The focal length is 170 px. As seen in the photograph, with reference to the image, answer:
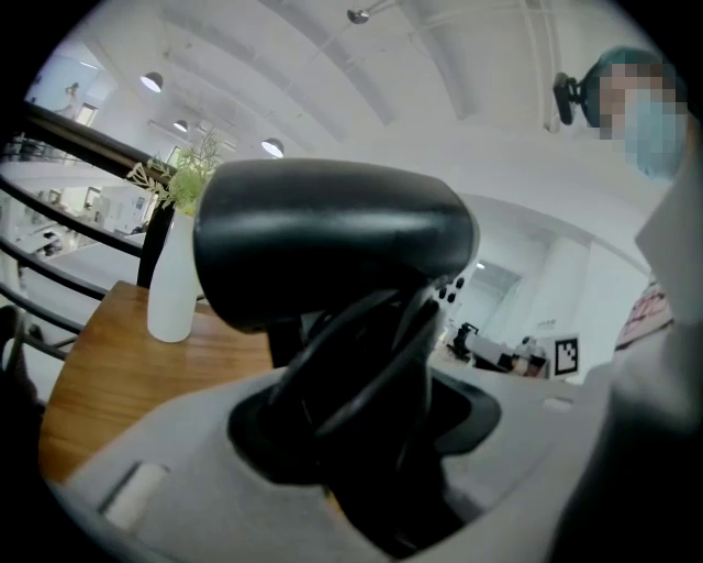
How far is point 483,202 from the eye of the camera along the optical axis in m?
1.290

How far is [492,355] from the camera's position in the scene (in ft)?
0.569

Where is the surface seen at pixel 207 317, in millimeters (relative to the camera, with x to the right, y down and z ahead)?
(-385, 95, 326)

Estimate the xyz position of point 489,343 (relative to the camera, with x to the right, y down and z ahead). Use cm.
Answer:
(17.8, 8.8, 18.4)

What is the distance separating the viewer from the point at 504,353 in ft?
0.537

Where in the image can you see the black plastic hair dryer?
(331, 243)

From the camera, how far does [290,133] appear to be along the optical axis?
3158 millimetres

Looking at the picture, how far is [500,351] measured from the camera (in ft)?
0.551

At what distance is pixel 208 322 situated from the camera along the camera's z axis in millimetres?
314

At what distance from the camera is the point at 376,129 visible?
2.644 m

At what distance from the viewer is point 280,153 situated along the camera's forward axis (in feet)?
8.747
